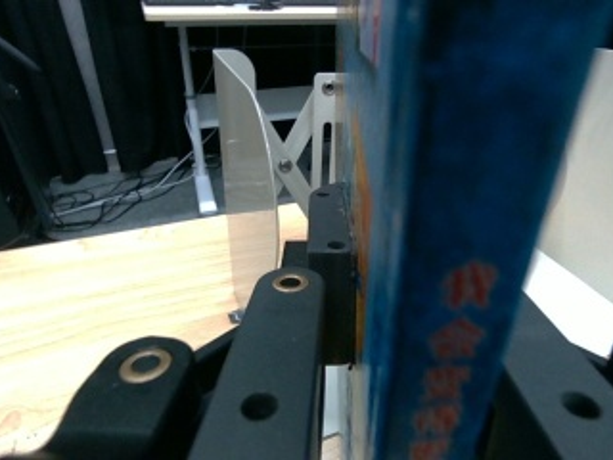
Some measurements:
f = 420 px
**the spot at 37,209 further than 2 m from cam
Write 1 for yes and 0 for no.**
0

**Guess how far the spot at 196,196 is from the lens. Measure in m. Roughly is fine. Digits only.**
1.76

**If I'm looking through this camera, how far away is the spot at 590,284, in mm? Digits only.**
317

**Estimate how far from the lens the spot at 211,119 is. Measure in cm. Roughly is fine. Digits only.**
179

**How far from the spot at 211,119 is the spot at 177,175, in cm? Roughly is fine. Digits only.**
32

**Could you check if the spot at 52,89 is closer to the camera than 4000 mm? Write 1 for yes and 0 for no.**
1

